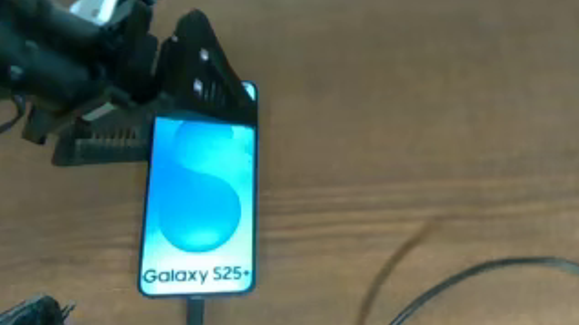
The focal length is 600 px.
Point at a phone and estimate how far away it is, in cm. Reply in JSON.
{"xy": [198, 262], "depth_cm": 39.4}
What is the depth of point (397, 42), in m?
0.469
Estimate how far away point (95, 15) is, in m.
0.348
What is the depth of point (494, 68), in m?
0.449
